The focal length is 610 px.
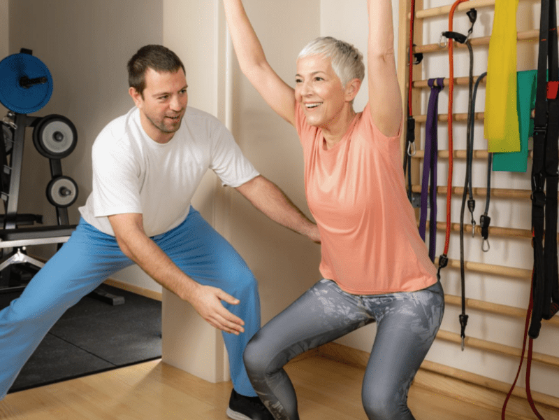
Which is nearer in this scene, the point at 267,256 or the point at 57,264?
the point at 57,264

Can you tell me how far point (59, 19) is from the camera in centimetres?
515

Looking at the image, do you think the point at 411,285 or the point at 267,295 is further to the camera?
the point at 267,295

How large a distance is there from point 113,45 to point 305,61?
3168 millimetres

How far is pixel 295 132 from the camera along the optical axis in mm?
2911

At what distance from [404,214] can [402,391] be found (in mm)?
445

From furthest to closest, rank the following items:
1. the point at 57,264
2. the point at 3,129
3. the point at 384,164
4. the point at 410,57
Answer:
1. the point at 3,129
2. the point at 410,57
3. the point at 57,264
4. the point at 384,164

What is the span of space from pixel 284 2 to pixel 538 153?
133cm

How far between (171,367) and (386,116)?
5.70 feet

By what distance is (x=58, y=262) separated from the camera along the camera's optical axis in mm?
2127

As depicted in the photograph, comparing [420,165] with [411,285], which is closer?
[411,285]

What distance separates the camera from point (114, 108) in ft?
14.6

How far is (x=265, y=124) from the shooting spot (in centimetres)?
273

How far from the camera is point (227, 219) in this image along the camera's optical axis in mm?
2586

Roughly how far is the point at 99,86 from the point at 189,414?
10.1 feet

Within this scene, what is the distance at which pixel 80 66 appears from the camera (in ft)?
16.0

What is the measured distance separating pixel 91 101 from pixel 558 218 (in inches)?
142

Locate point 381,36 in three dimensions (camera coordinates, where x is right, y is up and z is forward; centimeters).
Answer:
(24, 40, 143)

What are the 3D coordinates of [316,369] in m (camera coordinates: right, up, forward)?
(0.17, -0.72, 2.78)

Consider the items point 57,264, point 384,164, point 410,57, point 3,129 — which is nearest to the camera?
point 384,164

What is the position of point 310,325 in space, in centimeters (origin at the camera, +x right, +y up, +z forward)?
(8, -31, 165)

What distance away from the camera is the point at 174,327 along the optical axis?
2749mm

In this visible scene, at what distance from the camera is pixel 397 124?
1536 mm
